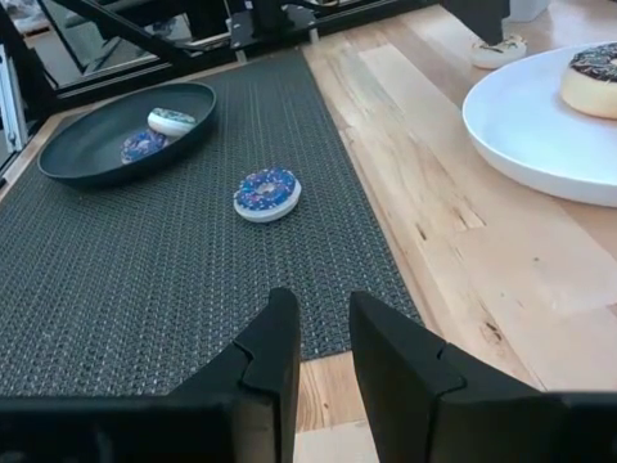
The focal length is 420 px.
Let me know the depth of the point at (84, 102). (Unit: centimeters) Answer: 59.0 centimeters
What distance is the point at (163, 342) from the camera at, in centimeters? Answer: 23.4 centimeters
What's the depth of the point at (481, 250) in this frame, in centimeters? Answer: 24.2 centimeters
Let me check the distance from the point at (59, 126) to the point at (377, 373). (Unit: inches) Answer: 23.9 inches
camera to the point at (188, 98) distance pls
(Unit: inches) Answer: 18.7 inches
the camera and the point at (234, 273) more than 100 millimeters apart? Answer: yes
